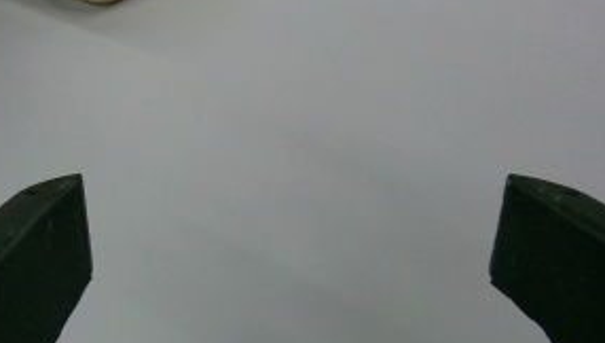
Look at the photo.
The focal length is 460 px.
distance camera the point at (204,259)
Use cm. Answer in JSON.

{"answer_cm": 18.1}

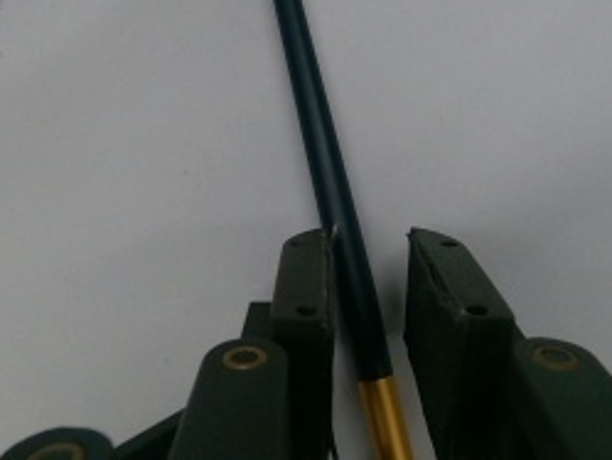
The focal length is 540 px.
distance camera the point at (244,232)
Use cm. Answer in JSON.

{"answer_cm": 11.8}

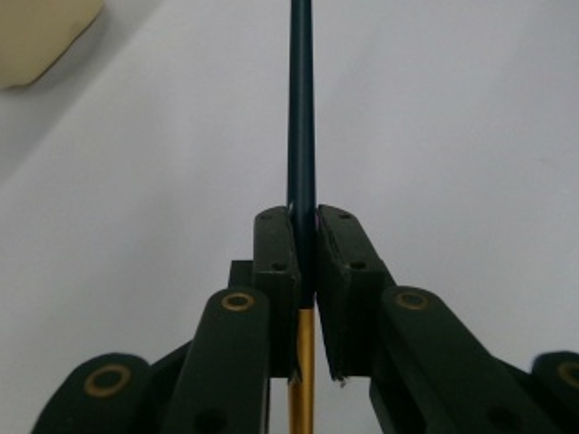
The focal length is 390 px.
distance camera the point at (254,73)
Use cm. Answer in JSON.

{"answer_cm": 20.2}

